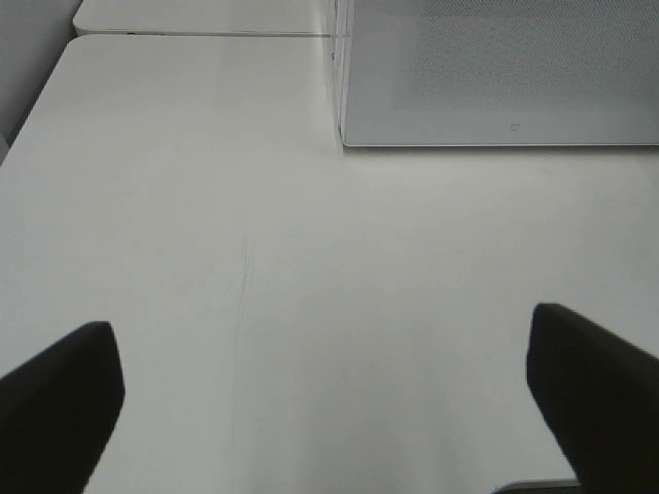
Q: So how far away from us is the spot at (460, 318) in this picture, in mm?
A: Close to 407 millimeters.
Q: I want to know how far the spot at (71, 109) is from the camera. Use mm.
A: 572 millimeters from the camera.
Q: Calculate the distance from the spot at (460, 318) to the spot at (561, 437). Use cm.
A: Around 30.4 centimeters, point to point.
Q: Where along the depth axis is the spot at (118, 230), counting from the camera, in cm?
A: The depth is 45.9 centimeters.
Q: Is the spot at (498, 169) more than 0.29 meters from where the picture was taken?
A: Yes
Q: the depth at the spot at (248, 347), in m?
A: It's 0.386 meters away.
